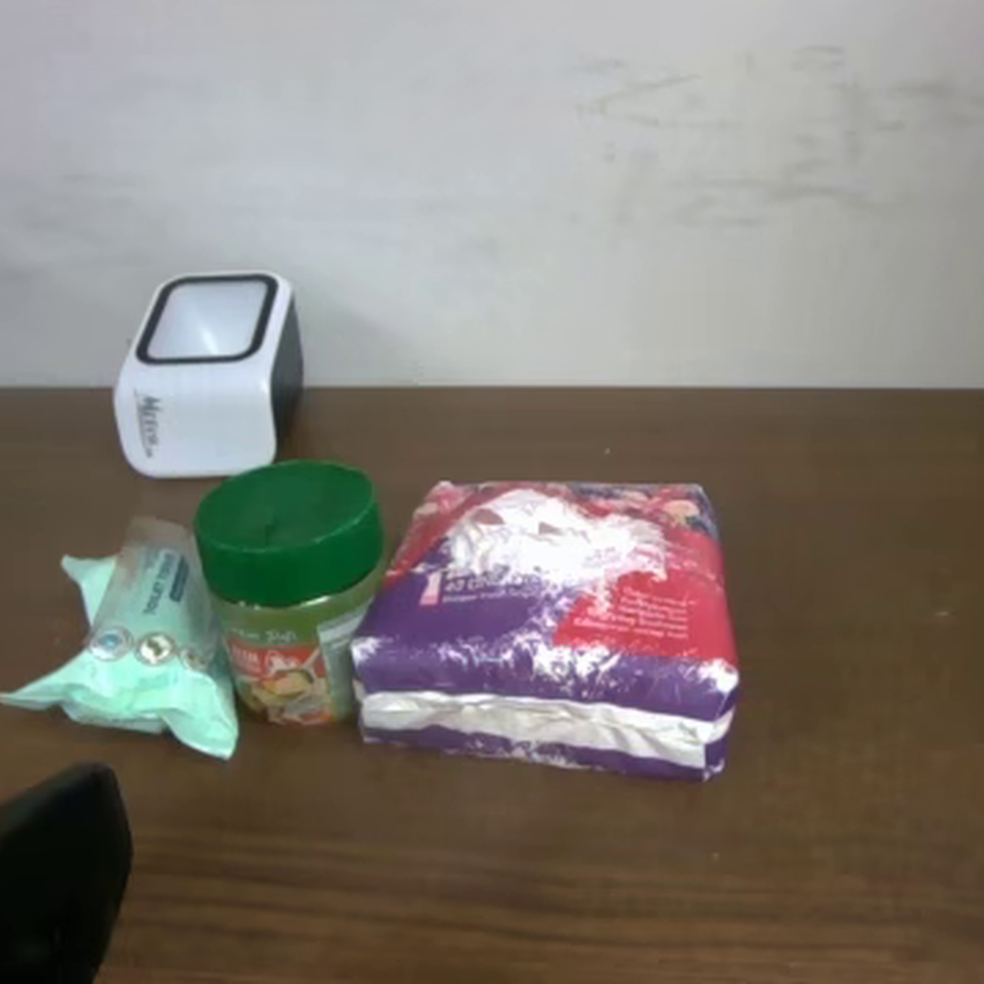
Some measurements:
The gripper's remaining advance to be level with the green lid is 20.4 centimeters.
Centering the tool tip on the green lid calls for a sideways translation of 9.8 centimeters to the left.
